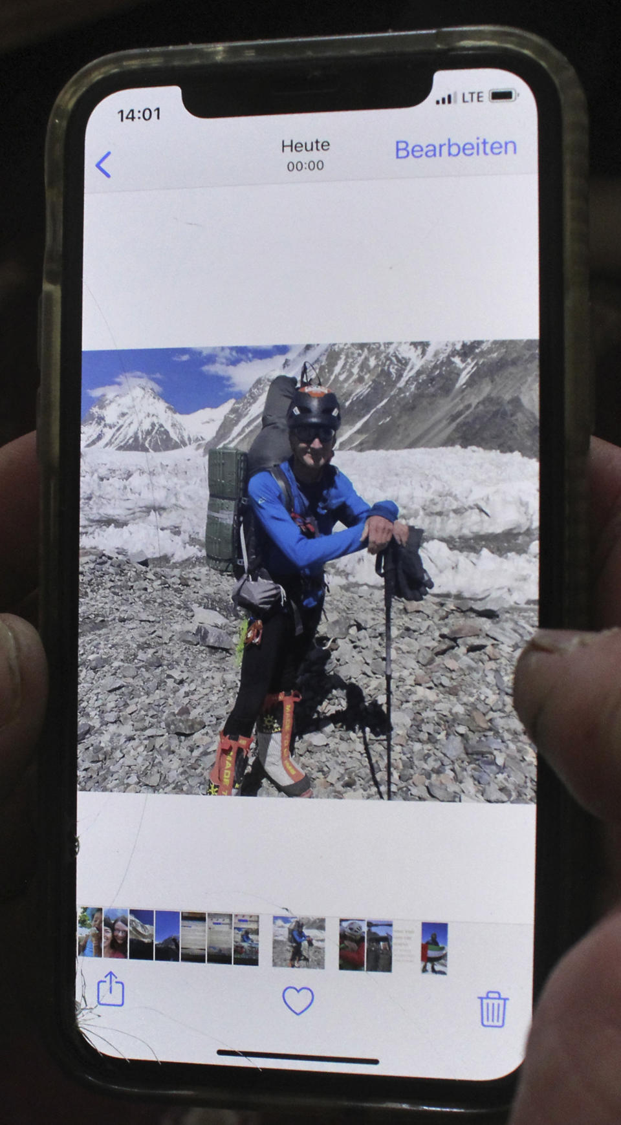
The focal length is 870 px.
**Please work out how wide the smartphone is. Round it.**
approximately 7 cm

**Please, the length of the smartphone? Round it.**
approximately 15 cm

